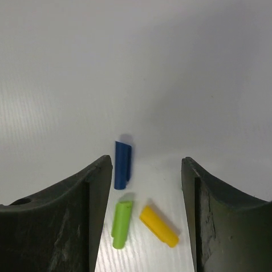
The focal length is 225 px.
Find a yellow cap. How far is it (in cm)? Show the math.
Pixel: (159, 226)
Edges: (142, 210), (175, 244)
Apparent size = √((175 - 142)² + (244 - 210)²) = 47 px
Physical size ≈ 4.0 cm
Distance from the camera = focal length · physical size / apparent size = 225 · 4.0 / 47 = 19.1 cm
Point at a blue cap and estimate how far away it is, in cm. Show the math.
Pixel: (122, 163)
Edges: (121, 189), (123, 143)
Apparent size = √((123 - 121)² + (189 - 143)²) = 46 px
Physical size ≈ 4.1 cm
Distance from the camera = focal length · physical size / apparent size = 225 · 4.1 / 46 = 20.1 cm
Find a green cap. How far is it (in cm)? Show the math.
Pixel: (121, 224)
Edges: (117, 248), (125, 200)
Apparent size = √((125 - 117)² + (248 - 200)²) = 49 px
Physical size ≈ 4.3 cm
Distance from the camera = focal length · physical size / apparent size = 225 · 4.3 / 49 = 19.7 cm
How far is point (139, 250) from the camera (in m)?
0.201
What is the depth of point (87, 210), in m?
0.102
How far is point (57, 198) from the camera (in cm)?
7.9
